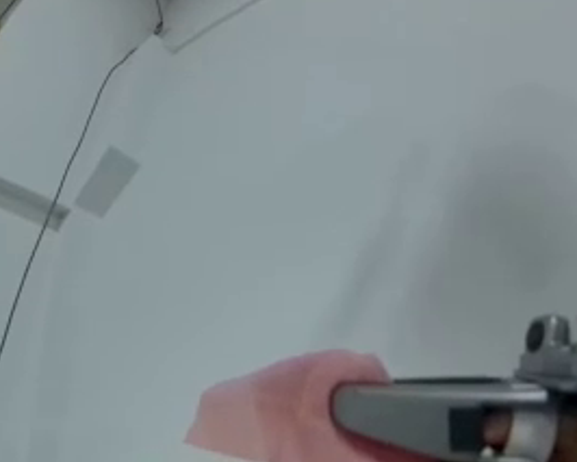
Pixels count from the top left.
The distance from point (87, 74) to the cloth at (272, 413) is 44.6 inches.
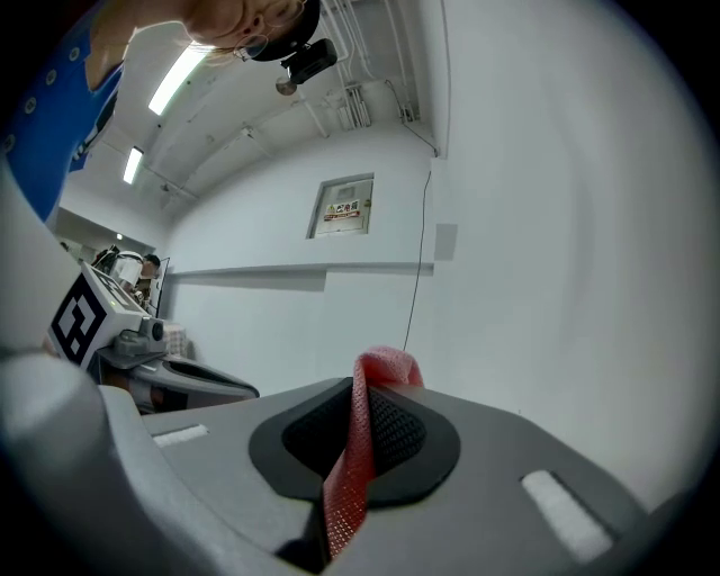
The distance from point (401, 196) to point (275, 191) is 49.2 inches.
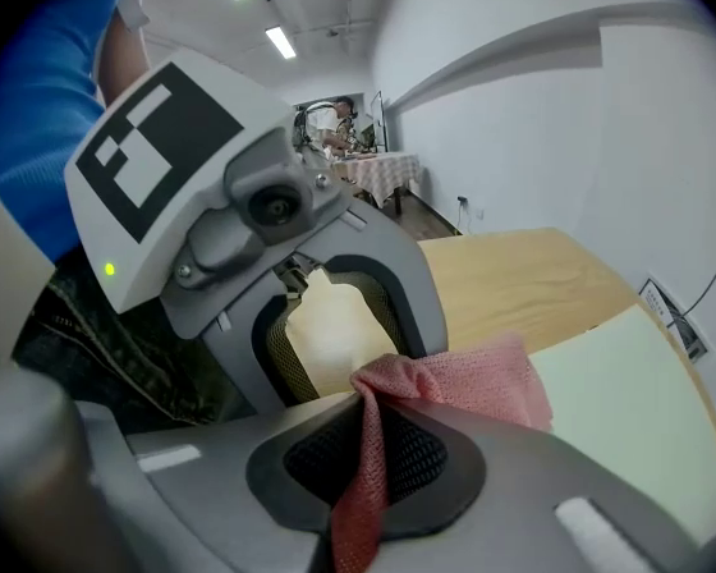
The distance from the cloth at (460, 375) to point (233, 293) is 5.1 inches.
